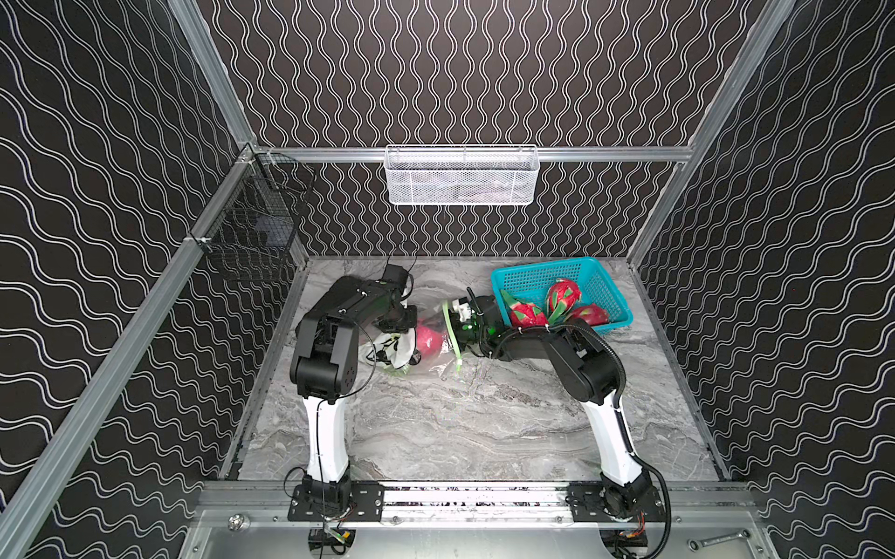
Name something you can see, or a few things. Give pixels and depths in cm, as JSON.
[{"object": "black wire basket", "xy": [258, 222], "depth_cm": 92.7}]
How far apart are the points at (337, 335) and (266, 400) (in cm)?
50.7
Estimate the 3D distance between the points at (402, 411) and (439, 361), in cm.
16.1
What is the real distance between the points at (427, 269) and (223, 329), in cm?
61.6
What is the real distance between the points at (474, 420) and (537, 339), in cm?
33.0
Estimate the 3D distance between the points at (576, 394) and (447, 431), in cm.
38.6
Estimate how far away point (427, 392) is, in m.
0.927
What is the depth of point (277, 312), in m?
1.116
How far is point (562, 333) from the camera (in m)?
0.648
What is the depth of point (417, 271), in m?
1.201
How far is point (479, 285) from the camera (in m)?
1.163
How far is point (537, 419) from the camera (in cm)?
88.1
